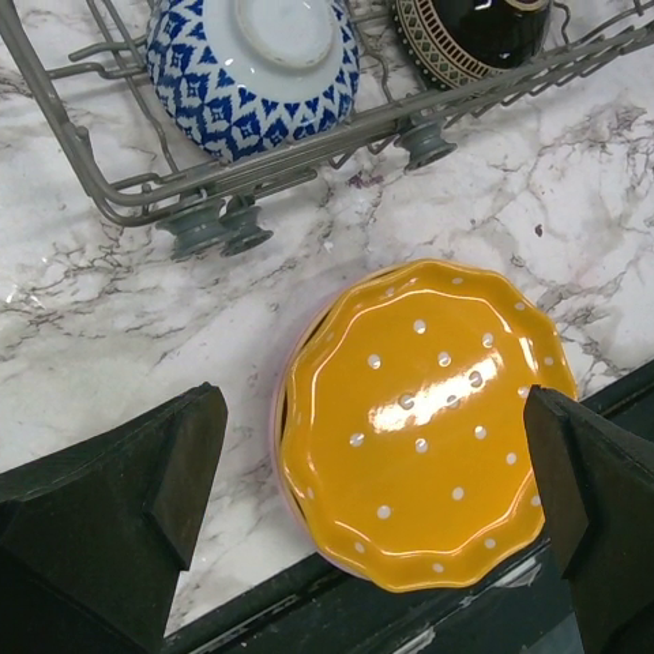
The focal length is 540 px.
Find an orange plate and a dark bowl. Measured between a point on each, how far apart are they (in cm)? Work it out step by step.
Orange plate: at (403, 459), depth ~ 32.3 cm
Dark bowl: at (462, 41), depth ~ 32.2 cm
Gap in the image plane ~ 25.6 cm
Depth gap = 32.3 - 32.2 = 0.1 cm
Total distance = sqrt(gap in the image plane**2 + depth gap**2) = sqrt(25.6**2 + 0.1**2) = 25.6 cm
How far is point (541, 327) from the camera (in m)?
0.350
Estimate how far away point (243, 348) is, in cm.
31.1
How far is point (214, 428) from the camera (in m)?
0.145
